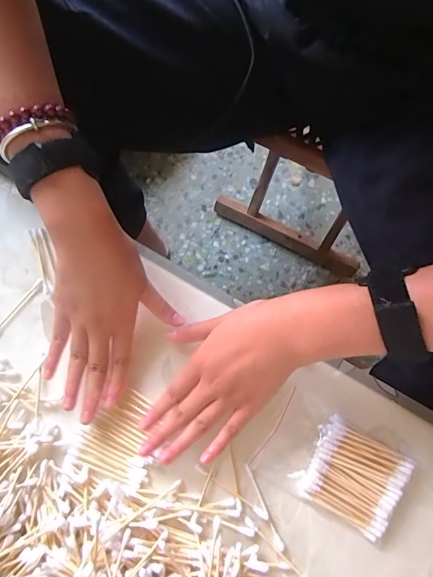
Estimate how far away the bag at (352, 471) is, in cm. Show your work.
Edges: (290, 473), (385, 530)
Physical size: about 9.0 cm
Apparent size = sqrt((385 - 290)^2 + (530 - 473)^2) = 111 px
Focal length: about 380 px
Distance from the camera = focal length * physical size / apparent size = 380 * 9.0 / 111 = 30.8 cm
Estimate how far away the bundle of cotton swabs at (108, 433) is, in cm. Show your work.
Edges: (130, 388), (130, 490)
Physical size: about 8.9 cm
Apparent size = 490 - 388 = 102 px
Distance from the camera = focal length * physical size / apparent size = 380 * 8.9 / 102 = 33.2 cm
